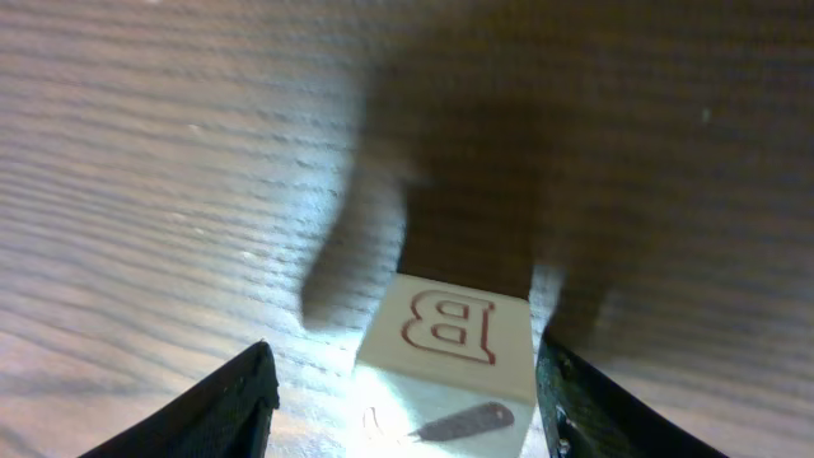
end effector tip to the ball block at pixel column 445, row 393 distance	2.9 centimetres.
